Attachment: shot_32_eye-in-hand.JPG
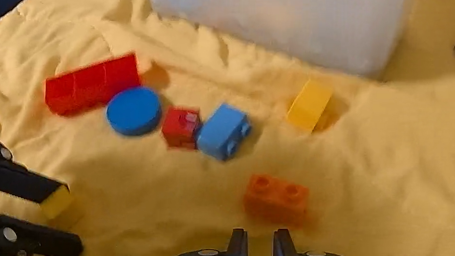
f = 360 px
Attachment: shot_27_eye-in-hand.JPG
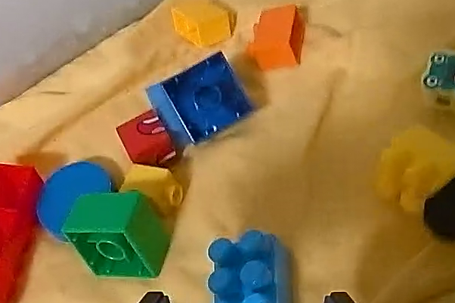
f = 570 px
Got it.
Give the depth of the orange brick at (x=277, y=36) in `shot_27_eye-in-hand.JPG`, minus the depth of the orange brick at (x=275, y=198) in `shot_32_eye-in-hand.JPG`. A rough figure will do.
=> 73 millimetres
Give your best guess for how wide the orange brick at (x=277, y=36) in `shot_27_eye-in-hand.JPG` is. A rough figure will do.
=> approximately 23 millimetres
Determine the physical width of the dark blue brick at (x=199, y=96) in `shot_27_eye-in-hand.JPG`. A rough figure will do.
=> approximately 39 millimetres
